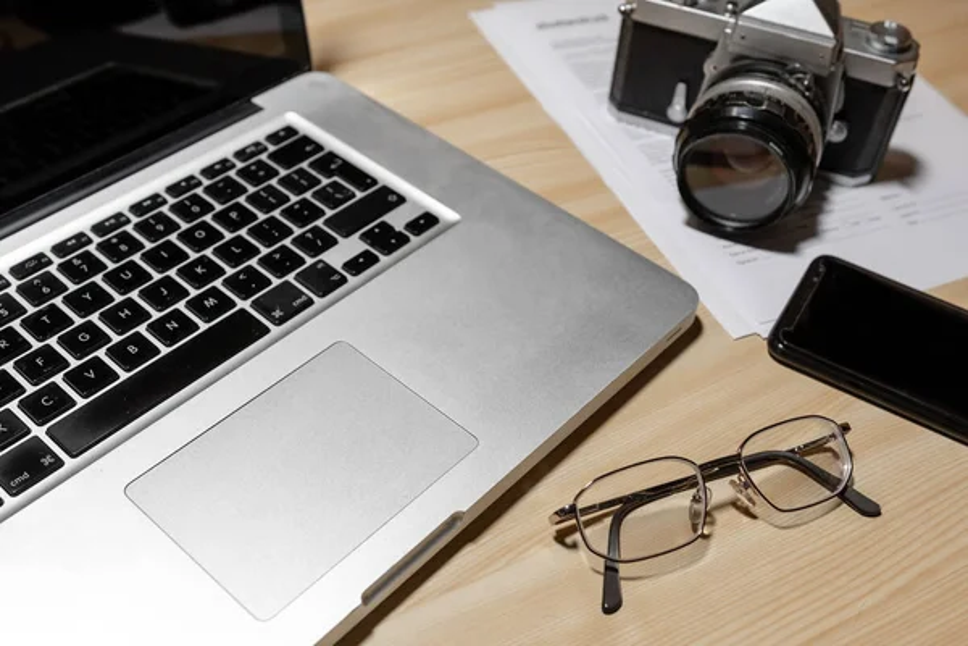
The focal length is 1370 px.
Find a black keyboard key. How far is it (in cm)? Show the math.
Pixel: (155, 383)
Edge pixels: (57, 443), (257, 320)
Size in the image = √((257 - 57)² + (443 - 320)²) = 235 px
Real size ≈ 9.0 cm
Distance from the camera = focal length · real size / size in the image = 1370 · 9.0 / 235 = 52.5 cm
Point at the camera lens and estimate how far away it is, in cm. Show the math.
Pixel: (749, 147)
Edge pixels: (713, 223), (786, 70)
Size in the image = √((786 - 713)² + (223 - 70)²) = 170 px
Real size ≈ 7.6 cm
Distance from the camera = focal length · real size / size in the image = 1370 · 7.6 / 170 = 61.2 cm
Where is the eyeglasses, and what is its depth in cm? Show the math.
Pixel: (684, 493)
Edge pixels: (552, 522), (849, 451)
Size in the image = √((849 - 552)² + (522 - 451)²) = 305 px
Real size ≈ 12.0 cm
Distance from the camera = focal length · real size / size in the image = 1370 · 12.0 / 305 = 53.9 cm
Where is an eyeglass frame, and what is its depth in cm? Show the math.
Pixel: (704, 493)
Edge pixels: (549, 522), (852, 454)
Size in the image = √((852 - 549)² + (522 - 454)²) = 311 px
Real size ≈ 12.3 cm
Distance from the camera = focal length · real size / size in the image = 1370 · 12.3 / 311 = 54.2 cm
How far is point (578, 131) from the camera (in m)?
0.698
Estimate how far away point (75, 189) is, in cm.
59.5
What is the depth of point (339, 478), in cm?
50.7
